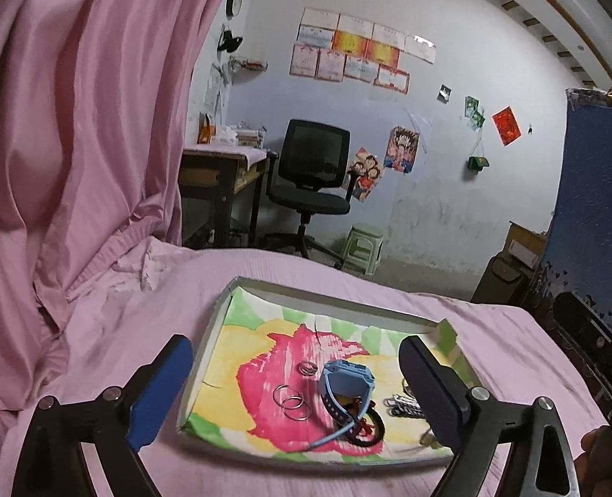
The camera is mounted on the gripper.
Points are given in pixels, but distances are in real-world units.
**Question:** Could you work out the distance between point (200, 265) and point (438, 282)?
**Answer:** approximately 217.8cm

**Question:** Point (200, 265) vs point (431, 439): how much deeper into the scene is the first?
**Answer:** approximately 25.0cm

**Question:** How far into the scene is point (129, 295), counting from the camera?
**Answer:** approximately 47.1cm

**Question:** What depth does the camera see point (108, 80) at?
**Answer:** approximately 42.4cm

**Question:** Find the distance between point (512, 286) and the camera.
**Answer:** approximately 115.1cm

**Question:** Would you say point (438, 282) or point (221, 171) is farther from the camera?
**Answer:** point (438, 282)

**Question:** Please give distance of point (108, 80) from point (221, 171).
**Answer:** approximately 51.0cm

